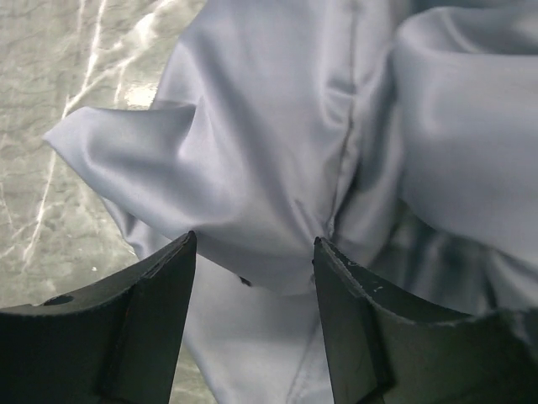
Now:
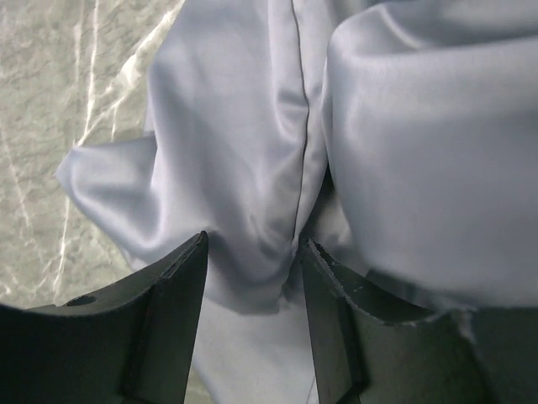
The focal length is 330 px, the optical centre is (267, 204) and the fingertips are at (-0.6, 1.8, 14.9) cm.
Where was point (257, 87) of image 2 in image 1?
[302, 73]
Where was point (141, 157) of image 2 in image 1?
[168, 128]
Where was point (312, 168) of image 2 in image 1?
[352, 154]
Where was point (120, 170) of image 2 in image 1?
[143, 139]
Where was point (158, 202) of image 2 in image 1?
[191, 177]
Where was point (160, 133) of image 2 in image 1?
[199, 107]
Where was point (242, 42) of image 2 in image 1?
[291, 27]
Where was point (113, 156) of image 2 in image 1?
[134, 124]
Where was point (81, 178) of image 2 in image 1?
[95, 144]
